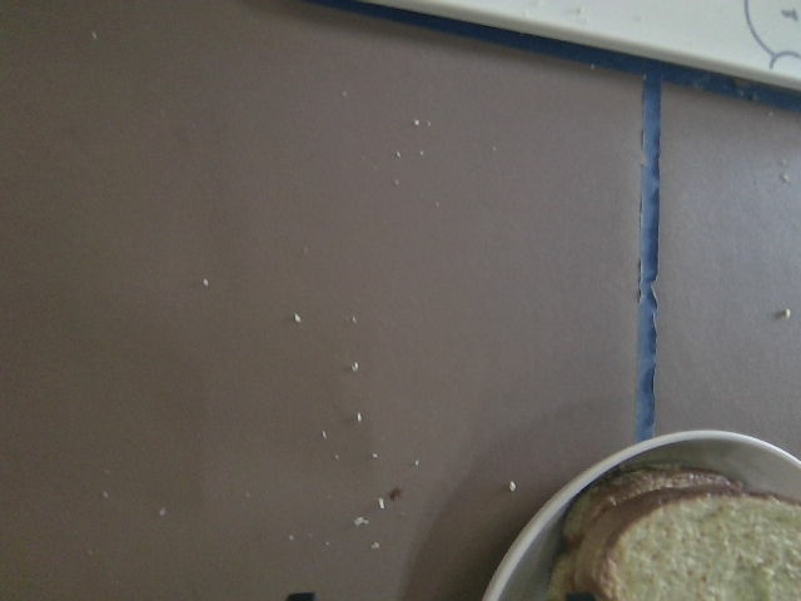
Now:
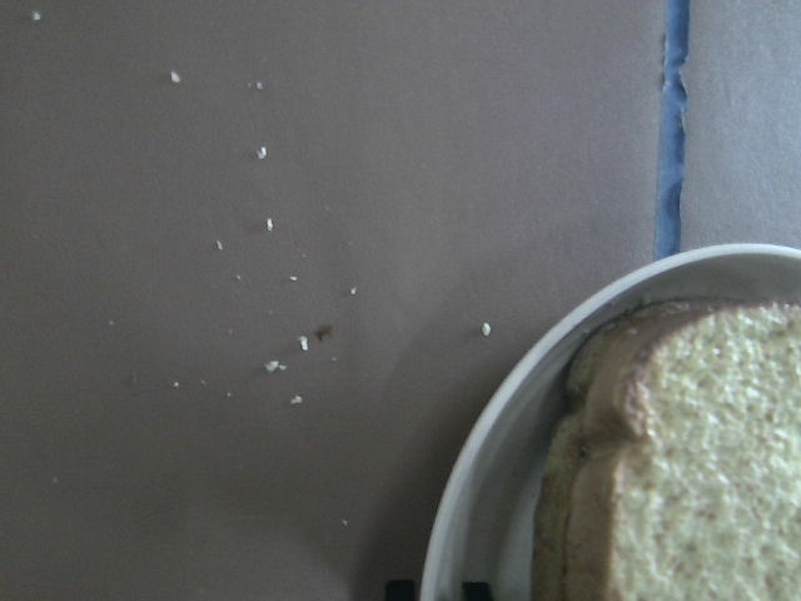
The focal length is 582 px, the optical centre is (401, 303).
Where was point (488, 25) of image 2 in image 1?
[512, 263]
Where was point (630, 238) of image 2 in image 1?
[616, 412]
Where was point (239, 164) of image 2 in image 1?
[339, 375]
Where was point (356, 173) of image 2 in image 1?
[419, 376]
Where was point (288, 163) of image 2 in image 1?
[372, 372]
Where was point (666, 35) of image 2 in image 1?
[641, 261]
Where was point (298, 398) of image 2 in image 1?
[376, 544]
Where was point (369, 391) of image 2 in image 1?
[427, 537]
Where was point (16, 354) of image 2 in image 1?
[185, 520]
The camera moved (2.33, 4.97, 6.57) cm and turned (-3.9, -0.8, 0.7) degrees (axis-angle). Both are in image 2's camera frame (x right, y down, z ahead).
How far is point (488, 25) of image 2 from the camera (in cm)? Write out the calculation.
Same point in image 1: (512, 263)
Lens distortion: small
Without the rotation = (512, 263) rotated by (3.9, 0.8, -0.7) degrees = (521, 221)
Shift in y = 221 − 25 = 196 px
Pixels from centre = 221 − 303 = -82 px
Depth = (focal length × move down − pixels from centre × move ahead) / shift = (582 × 4.97 − (-82) × 6.57) / 196 = (2892.54 − (-538.74)) / 196 = 3431.28 / 196 = 17.5 cm
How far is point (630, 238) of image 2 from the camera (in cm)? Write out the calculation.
Same point in image 1: (616, 412)
Lens distortion: small
Without the rotation = (616, 412) rotated by (3.9, 0.8, -0.7) degrees = (624, 369)
Shift in y = 369 − 238 = 131 px
Pixels from centre = 369 − 303 = 66 px
Depth = (focal length × move down − pixels from centre × move ahead) / shift = (582 × 4.97 − 66 × 6.57) / 131 = (2892.54 − 433.62) / 131 = 2458.92 / 131 = 18.8 cm
